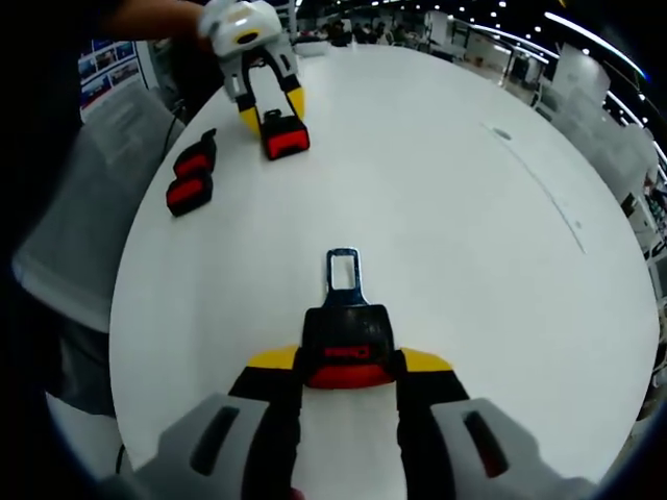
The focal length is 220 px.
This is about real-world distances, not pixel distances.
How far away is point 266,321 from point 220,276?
0.182 ft

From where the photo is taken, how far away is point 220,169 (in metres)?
0.23

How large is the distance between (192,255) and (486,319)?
24.9 centimetres

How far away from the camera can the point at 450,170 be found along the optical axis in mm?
215

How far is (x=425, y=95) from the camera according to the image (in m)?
0.35

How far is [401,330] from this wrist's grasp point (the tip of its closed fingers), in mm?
39

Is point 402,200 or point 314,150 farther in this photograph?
point 314,150

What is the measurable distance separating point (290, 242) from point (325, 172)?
3.44 inches

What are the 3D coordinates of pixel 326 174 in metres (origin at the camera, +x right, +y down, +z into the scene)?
(-0.014, -0.081, 0.209)

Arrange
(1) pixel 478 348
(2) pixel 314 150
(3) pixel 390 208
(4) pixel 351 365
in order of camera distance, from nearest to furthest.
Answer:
(4) pixel 351 365 → (1) pixel 478 348 → (3) pixel 390 208 → (2) pixel 314 150

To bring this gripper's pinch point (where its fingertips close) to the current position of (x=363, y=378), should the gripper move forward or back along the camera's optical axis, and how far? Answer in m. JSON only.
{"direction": "back", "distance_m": 0.025}

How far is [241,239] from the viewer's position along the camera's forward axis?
6.82 inches

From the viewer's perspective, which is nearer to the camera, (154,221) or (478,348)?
(478,348)

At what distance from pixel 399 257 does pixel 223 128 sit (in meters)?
0.35

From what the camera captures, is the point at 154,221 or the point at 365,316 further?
the point at 154,221

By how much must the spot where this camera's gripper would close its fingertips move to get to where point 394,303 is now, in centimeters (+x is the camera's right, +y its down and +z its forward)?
(3.3, -2.9, 1.9)

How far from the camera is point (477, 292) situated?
0.477ft

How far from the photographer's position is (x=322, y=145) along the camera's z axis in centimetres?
23.8

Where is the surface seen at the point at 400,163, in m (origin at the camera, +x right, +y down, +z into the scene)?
(0.065, -0.101, 0.219)

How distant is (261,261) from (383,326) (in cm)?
10.2

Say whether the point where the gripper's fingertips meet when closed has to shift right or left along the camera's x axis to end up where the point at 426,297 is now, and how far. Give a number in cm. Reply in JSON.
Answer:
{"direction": "right", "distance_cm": 5.7}

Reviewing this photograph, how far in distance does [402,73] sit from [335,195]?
0.58 m

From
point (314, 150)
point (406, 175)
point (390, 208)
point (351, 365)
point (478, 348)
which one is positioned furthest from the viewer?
point (314, 150)

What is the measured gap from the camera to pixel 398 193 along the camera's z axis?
19.5 cm

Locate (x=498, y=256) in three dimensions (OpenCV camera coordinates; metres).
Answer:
(0.141, 0.001, 0.160)

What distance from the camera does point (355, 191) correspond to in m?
0.20

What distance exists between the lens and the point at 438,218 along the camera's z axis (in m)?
0.18
